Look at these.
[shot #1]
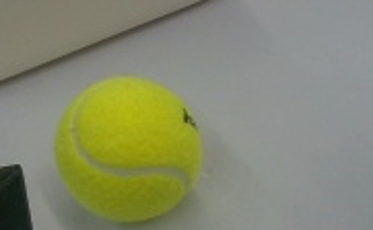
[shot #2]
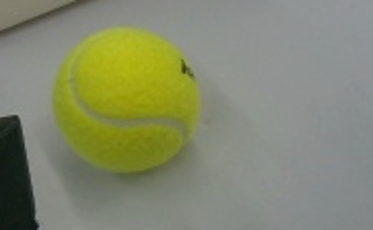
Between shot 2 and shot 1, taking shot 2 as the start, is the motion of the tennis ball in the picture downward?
yes

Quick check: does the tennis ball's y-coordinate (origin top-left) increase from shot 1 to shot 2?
no

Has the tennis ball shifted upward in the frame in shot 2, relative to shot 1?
yes

